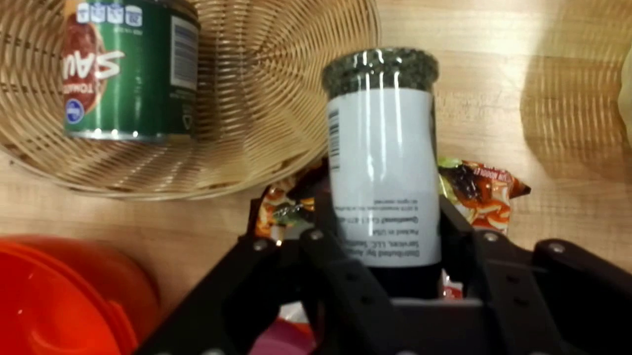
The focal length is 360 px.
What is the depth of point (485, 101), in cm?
23.8
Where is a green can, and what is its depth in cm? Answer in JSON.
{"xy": [132, 37], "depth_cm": 16.6}
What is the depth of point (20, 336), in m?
0.24
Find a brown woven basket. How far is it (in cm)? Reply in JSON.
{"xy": [270, 41], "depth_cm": 23.8}
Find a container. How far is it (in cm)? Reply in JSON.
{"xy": [378, 80], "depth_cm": 13.0}
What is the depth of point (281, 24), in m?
0.24
